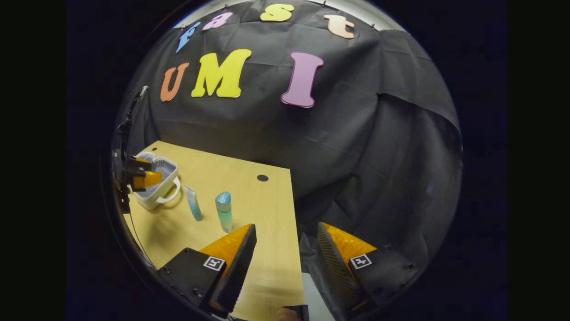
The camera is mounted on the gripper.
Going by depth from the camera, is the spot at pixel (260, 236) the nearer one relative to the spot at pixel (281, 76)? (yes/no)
yes
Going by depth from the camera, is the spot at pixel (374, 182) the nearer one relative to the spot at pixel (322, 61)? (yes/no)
no
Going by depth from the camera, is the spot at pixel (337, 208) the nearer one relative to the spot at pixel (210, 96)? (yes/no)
no
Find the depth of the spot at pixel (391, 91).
about 0.587 meters
